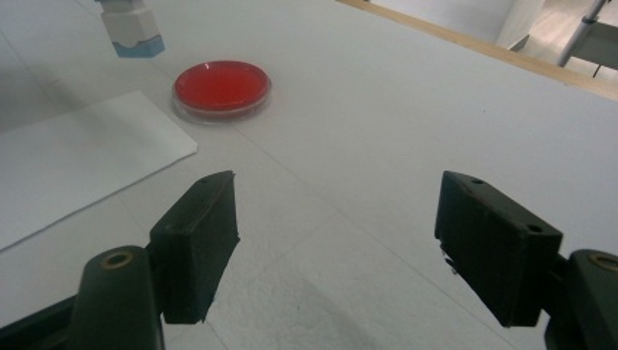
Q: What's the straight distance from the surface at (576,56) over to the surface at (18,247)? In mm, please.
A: 1769 millimeters
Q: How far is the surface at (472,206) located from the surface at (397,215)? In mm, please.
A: 111 millimeters
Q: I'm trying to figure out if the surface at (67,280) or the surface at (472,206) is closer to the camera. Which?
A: the surface at (472,206)
